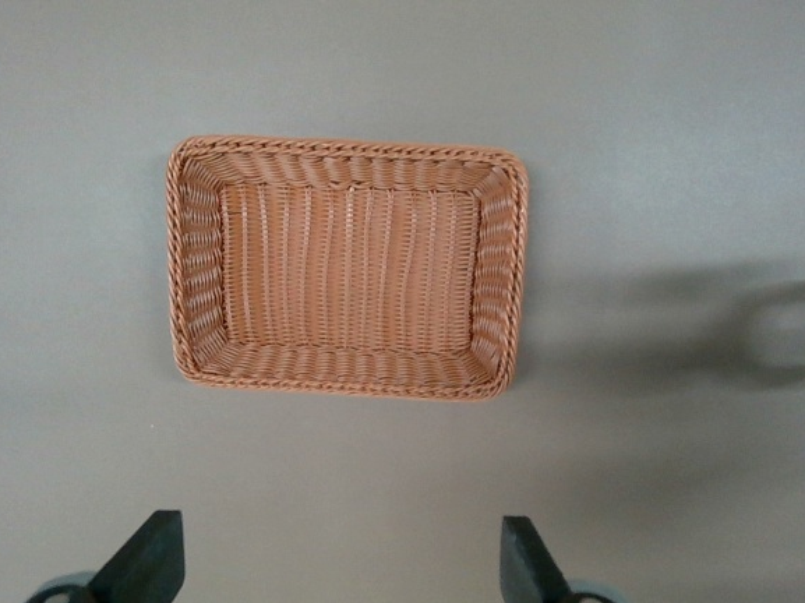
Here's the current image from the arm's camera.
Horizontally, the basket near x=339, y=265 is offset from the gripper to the left.
